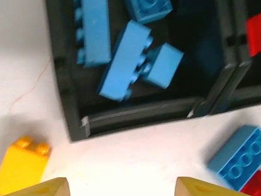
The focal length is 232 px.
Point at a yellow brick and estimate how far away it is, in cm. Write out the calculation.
Position in the image: (21, 165)
Endpoints: (2, 162), (42, 177)
Size in the image = √((42 - 2)² + (177 - 162)²) = 43 px
True size ≈ 3.2 cm
Depth = focal length · true size / size in the image = 232 · 3.2 / 43 = 17.3 cm
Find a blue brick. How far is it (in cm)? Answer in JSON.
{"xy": [241, 156], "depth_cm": 22.4}
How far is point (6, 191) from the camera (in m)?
0.172
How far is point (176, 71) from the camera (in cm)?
21.9
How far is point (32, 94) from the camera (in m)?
0.204
